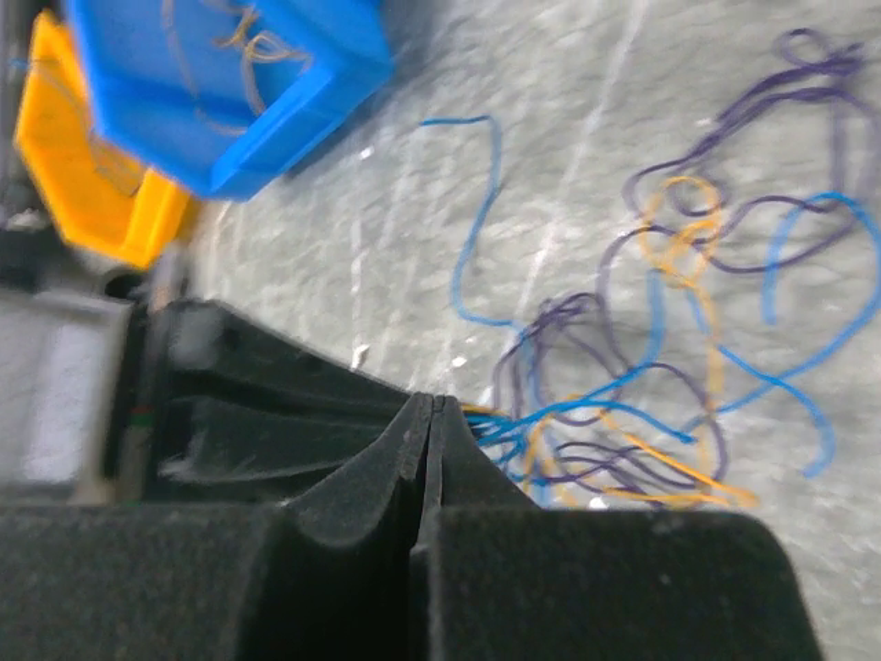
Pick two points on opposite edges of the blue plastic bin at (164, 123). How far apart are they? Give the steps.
Real size ≈ 16.3 cm
Edges: (90, 99), (364, 99)
Size in pixels = 364 - 90 = 274 px
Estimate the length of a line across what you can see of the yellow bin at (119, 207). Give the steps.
Real size ≈ 19.2 cm
Edges: (26, 81), (156, 257)
Size in pixels = √((156 - 26)² + (257 - 81)²) = 219 px
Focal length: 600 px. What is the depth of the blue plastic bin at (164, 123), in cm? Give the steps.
Distance = focal length · real size / size in pixels = 600 · 16.3 / 274 = 35.7 cm
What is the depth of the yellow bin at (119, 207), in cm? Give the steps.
Distance = focal length · real size / size in pixels = 600 · 19.2 / 219 = 52.6 cm
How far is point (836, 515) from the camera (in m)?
0.23
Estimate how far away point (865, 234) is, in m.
0.21
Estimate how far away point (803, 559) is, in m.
0.24
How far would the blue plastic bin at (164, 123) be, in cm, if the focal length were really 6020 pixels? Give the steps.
Distance = focal length · real size / size in pixels = 6020 · 16.3 / 274 = 358.1 cm
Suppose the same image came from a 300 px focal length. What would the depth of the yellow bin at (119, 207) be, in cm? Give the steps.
Distance = focal length · real size / size in pixels = 300 · 19.2 / 219 = 26.3 cm
